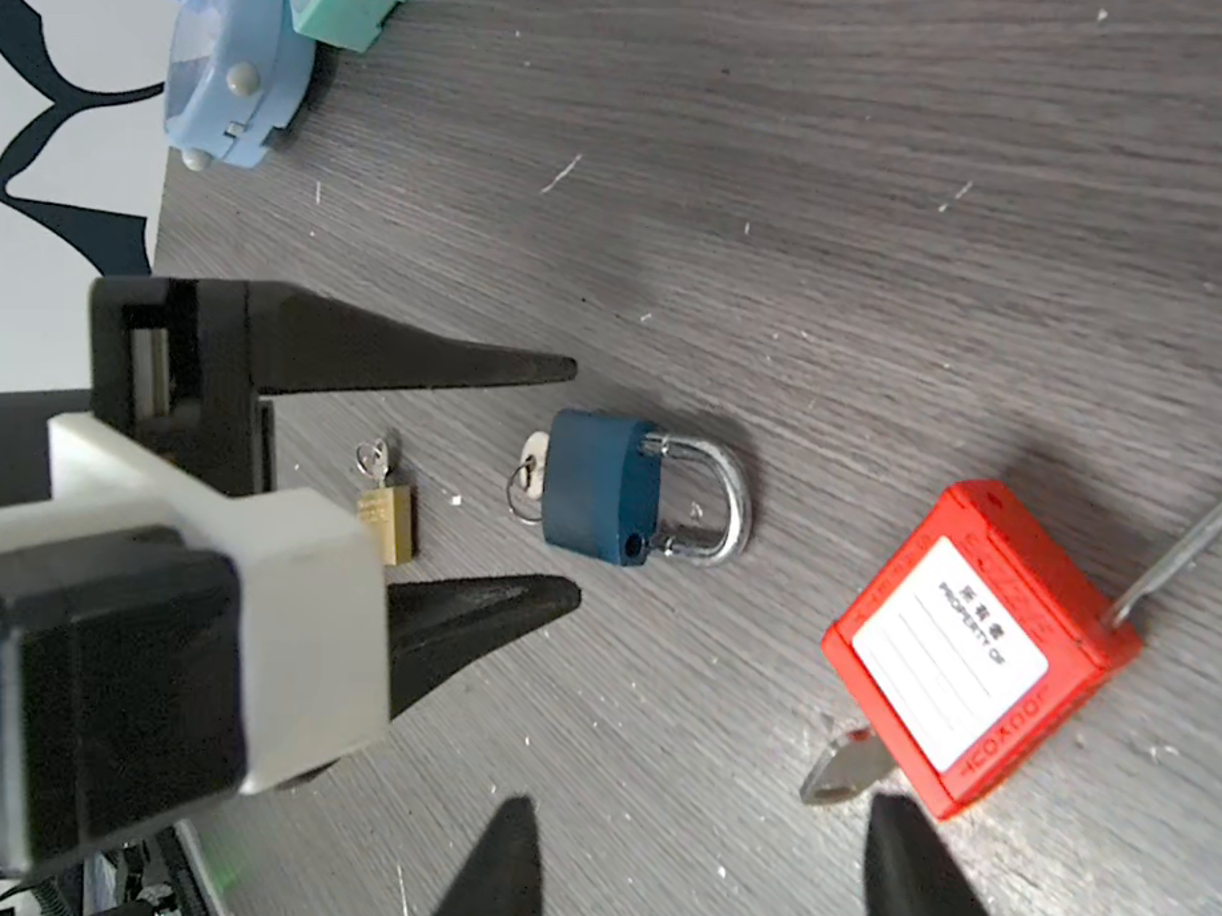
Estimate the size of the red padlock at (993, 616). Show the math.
Real span ≈ 4.8 cm
Opposite edges: (873, 727), (1064, 552)
Apparent span = √((1064 - 873)² + (727 - 552)²) = 259 px
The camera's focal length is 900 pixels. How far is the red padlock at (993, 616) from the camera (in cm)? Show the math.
Depth = focal length × real span / apparent span = 900 × 4.8 / 259 = 16.7 cm
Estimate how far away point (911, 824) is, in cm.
9.2
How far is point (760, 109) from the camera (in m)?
0.23
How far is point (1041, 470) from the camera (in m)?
0.17
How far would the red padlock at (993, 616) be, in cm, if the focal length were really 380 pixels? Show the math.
Depth = focal length × real span / apparent span = 380 × 4.8 / 259 = 7.0 cm
